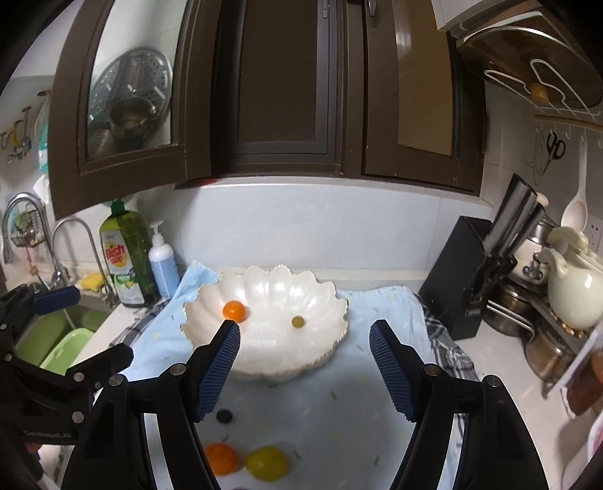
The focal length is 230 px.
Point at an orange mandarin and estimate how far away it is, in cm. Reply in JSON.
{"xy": [234, 310], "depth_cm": 41.3}
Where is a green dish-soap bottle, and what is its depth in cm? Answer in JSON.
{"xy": [126, 256], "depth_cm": 38.3}
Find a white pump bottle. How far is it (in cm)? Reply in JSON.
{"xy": [163, 264], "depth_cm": 43.7}
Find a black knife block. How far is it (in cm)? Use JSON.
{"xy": [464, 275], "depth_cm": 34.1}
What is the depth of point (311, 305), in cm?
45.2
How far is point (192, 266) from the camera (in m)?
0.50
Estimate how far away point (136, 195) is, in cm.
43.3
